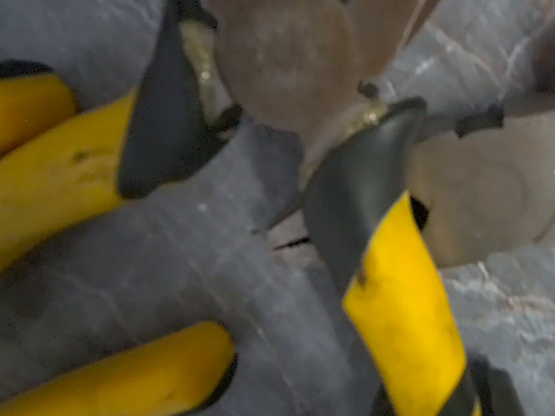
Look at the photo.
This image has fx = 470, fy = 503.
Compute the norm of the vector from point (77, 333) to the orange-handled pliers seen at (489, 190).
[A] 8.9 cm
[B] 18.7 cm
Answer:
A
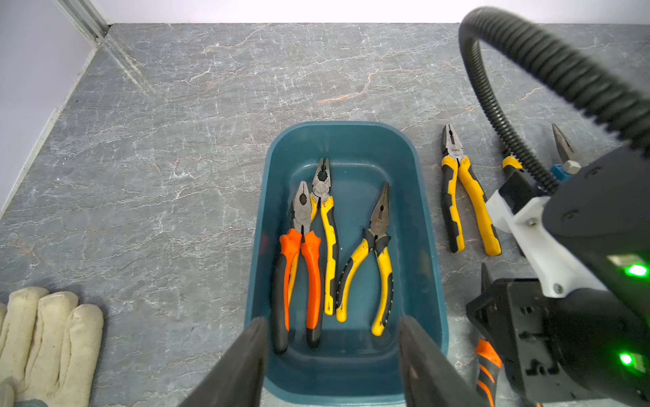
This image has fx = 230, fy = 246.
Compute the norm of the vector from the teal storage box seen at (428, 281) to point (125, 244).
[A] 111.7 cm
[B] 19.4 cm
[C] 62.3 cm
[D] 34.8 cm
Answer:
D
